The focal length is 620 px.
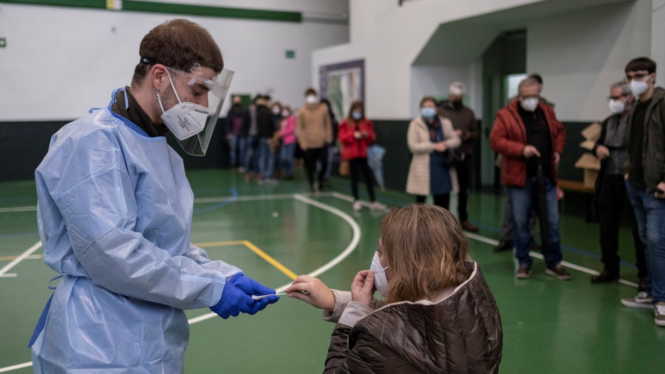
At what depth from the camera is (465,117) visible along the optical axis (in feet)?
25.8

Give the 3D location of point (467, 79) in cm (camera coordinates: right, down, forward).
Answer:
(244, -193, 1112)

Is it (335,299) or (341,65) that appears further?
(341,65)

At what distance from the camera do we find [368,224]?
318 inches

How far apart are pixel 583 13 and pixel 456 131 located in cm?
262

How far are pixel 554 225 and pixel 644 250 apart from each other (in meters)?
0.74

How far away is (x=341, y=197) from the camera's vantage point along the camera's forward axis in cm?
1054

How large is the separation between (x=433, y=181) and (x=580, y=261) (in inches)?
71.2

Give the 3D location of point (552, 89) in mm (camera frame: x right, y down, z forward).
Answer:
(3231, -1428, 9023)

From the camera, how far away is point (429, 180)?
7.09m

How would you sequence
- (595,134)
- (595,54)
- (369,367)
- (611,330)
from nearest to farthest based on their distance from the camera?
(369,367), (611,330), (595,134), (595,54)

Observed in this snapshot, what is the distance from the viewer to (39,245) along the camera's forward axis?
3572mm

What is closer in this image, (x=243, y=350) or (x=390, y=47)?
(x=243, y=350)

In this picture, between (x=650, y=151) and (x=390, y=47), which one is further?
(x=390, y=47)

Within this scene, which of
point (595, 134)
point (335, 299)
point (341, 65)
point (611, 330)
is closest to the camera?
point (335, 299)

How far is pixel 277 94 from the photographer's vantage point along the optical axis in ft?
53.8

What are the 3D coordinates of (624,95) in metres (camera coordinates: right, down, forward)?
(2.53, -0.80, 5.35)

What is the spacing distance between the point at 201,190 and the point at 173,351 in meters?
9.86

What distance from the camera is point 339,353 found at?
210cm

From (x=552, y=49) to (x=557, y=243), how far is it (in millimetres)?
4510

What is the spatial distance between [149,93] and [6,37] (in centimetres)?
288

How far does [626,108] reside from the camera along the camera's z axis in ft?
17.6

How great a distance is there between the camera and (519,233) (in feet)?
18.2
